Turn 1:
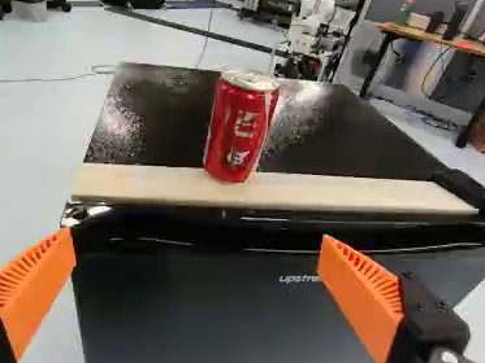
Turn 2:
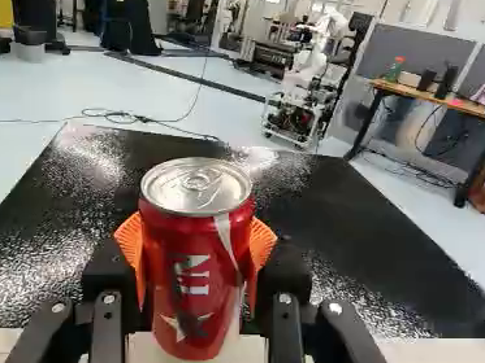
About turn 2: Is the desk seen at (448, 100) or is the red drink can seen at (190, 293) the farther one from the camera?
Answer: The desk.
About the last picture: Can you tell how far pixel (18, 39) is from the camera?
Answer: 3.35 m.
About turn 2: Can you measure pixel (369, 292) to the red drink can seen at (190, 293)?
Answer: 0.20 m.
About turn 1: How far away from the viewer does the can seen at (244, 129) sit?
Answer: 0.29 m.
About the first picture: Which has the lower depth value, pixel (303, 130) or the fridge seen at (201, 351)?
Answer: The fridge seen at (201, 351).
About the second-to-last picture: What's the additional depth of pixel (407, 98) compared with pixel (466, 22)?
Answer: 0.47 m.
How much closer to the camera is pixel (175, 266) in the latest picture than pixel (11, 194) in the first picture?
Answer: 1.08 m.
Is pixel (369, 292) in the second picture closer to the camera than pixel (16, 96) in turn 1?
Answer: Yes.
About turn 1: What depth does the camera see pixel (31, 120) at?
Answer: 1.73 m.
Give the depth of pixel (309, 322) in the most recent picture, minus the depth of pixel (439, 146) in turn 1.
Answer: -2.61 m.
